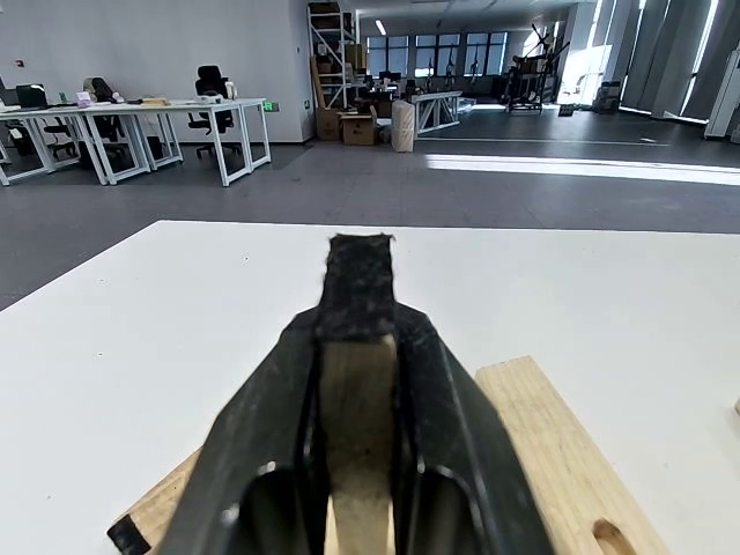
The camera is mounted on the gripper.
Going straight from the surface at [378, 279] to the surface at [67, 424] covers 20.7 cm.
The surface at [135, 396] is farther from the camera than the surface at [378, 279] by 12.5 cm.
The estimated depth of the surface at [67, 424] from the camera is 18.4 cm.
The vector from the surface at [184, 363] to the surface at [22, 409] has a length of 8.4 cm.
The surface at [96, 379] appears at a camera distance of 21.1 cm.
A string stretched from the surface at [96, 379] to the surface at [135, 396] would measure 3.4 cm.
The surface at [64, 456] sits 16.9 cm from the camera.
